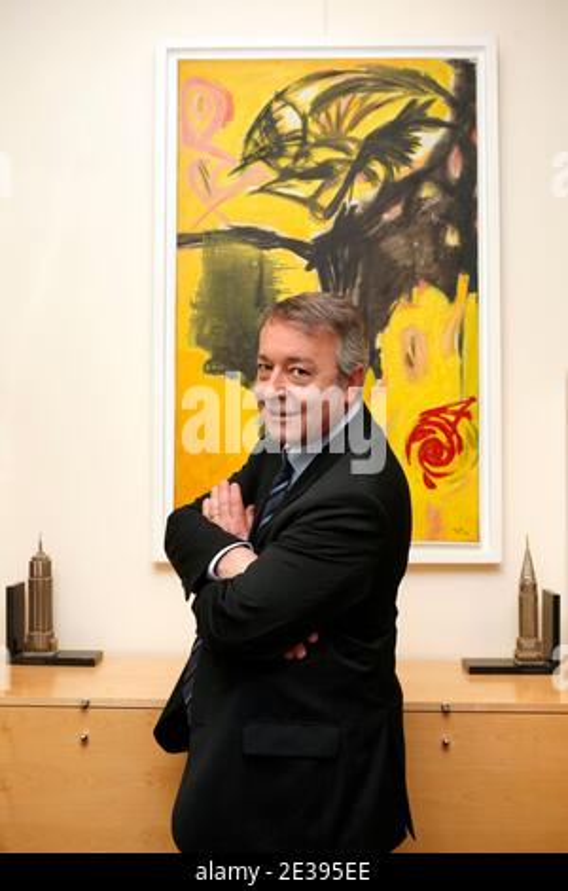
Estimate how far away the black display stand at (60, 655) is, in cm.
307.0
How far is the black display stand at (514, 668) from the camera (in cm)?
297.7
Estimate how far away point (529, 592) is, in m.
3.03
